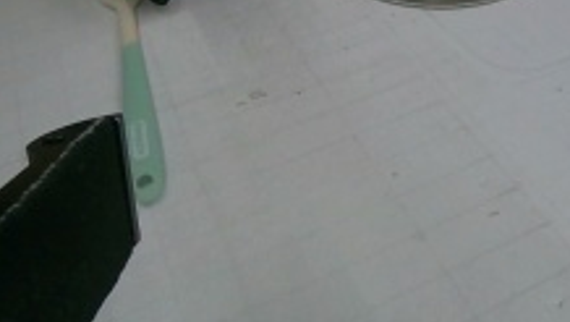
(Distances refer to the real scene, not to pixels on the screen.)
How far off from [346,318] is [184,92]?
144 mm

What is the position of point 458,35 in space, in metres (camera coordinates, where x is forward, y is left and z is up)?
(0.299, -0.095, 0.069)

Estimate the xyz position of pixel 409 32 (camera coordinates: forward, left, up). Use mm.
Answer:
(305, -69, 71)

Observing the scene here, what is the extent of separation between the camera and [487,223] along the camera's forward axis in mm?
224

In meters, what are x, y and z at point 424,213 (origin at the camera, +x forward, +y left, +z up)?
(0.230, -0.057, -0.021)

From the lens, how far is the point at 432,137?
255 mm

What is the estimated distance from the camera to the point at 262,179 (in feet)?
0.825

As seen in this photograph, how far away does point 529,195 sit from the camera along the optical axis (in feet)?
0.752

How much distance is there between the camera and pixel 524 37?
0.956ft

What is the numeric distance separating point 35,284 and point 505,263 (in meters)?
0.183

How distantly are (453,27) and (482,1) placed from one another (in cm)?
2.8

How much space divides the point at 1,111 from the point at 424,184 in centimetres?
21.3

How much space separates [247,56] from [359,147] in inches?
3.50

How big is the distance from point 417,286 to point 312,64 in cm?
13.4

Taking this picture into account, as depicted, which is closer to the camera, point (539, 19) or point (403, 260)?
point (403, 260)

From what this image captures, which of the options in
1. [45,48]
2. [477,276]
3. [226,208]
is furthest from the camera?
[45,48]

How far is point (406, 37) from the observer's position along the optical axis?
30.2cm

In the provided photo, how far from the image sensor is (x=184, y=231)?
0.785ft

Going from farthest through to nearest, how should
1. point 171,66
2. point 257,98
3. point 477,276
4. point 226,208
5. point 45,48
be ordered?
point 45,48 > point 171,66 > point 257,98 > point 226,208 > point 477,276

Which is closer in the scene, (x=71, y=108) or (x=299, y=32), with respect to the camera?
(x=71, y=108)

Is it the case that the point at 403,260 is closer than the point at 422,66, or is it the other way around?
the point at 403,260

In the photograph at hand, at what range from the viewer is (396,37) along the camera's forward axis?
0.303 m

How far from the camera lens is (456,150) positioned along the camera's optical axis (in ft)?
0.817
